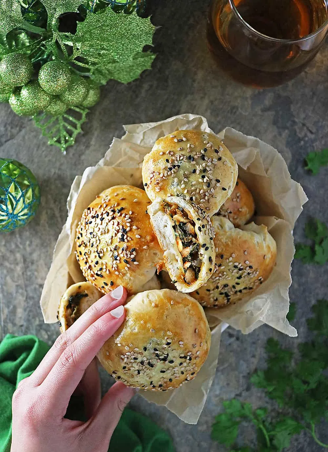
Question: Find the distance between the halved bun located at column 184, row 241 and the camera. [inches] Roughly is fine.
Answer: 20in

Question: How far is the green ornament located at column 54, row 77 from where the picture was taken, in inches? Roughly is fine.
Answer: 24in

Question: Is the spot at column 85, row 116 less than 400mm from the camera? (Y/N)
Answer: N

